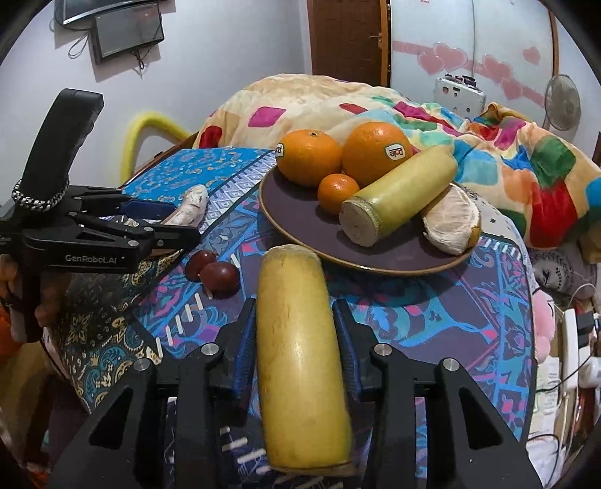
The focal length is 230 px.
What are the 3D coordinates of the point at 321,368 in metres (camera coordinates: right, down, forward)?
(0.010, 0.043, 0.076)

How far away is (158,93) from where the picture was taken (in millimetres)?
937

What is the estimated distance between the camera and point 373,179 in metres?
0.17

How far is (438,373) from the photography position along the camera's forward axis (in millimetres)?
62

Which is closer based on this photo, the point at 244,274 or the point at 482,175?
the point at 244,274

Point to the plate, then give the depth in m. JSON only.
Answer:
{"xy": [394, 260], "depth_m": 0.136}

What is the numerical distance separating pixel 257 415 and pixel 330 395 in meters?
0.05

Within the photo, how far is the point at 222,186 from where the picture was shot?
24.6 centimetres

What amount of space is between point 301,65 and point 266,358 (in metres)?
2.92

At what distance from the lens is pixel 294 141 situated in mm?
185

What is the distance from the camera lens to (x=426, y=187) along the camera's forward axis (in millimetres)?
140

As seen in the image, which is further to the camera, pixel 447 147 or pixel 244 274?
pixel 447 147

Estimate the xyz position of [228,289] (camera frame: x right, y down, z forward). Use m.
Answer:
(-0.041, 0.025, 0.140)

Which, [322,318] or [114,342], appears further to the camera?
[114,342]

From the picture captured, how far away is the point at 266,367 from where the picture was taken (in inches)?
3.16

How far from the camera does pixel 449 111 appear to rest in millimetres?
688

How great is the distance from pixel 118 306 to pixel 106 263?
0.06 metres

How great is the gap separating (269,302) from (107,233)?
0.377 ft
